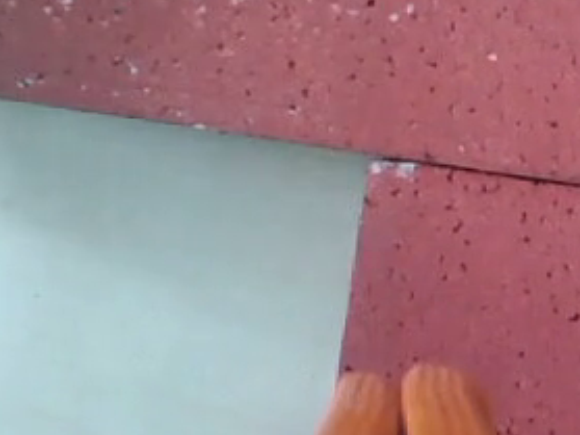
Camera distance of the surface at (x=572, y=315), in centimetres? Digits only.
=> 22.1
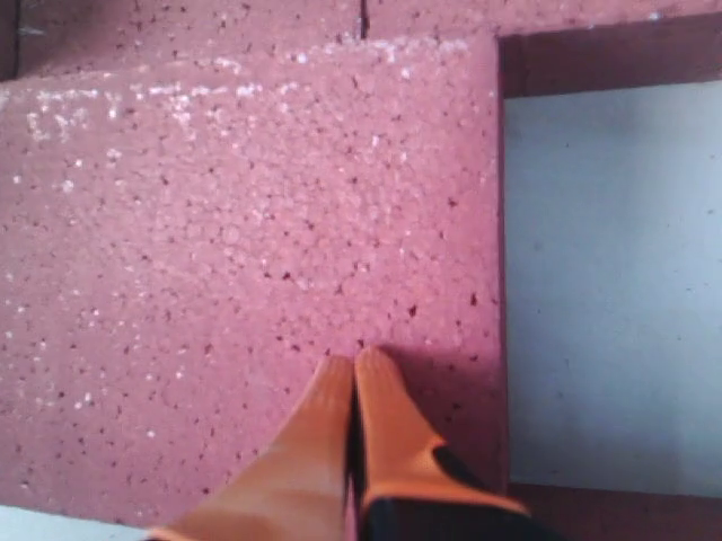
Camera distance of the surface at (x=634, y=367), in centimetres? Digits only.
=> 15.9
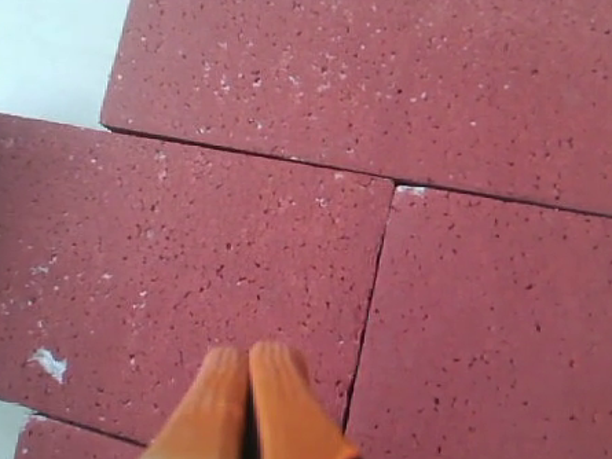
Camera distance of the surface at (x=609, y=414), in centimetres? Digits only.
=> 23.3
